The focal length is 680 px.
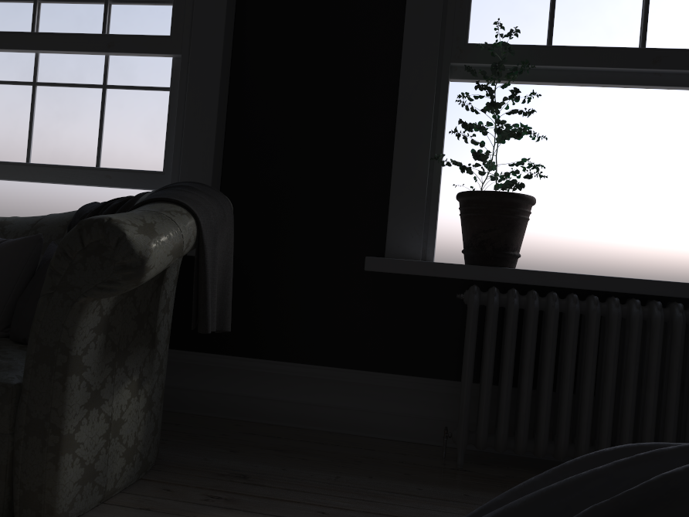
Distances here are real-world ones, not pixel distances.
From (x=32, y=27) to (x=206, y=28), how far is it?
1.04 meters

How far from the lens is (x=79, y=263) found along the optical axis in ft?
6.55

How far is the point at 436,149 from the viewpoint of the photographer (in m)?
3.40

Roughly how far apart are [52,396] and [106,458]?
36 cm

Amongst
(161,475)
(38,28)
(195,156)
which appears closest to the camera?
(161,475)

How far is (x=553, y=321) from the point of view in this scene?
119 inches

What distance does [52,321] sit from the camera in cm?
201

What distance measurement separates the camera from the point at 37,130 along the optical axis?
384cm

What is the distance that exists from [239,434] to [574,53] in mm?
2439

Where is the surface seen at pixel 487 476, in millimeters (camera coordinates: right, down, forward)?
(618, 945, 2968)

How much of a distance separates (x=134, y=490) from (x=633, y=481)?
1975mm

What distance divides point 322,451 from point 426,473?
1.63 feet

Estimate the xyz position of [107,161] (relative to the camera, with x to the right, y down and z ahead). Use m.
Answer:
(-1.31, -0.53, 3.77)

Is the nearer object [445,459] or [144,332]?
[144,332]

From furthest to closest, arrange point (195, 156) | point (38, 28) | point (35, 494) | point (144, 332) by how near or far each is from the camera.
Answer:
1. point (38, 28)
2. point (195, 156)
3. point (144, 332)
4. point (35, 494)

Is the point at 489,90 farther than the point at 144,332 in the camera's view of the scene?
Yes

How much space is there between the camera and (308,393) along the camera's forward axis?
3.56m

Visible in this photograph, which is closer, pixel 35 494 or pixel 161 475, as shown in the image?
pixel 35 494

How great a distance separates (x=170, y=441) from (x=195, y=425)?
33 centimetres

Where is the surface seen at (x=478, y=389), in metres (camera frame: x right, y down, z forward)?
(0.67, 0.66, 3.43)

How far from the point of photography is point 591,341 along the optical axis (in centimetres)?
299

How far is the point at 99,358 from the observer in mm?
2144

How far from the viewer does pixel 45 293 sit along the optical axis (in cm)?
203
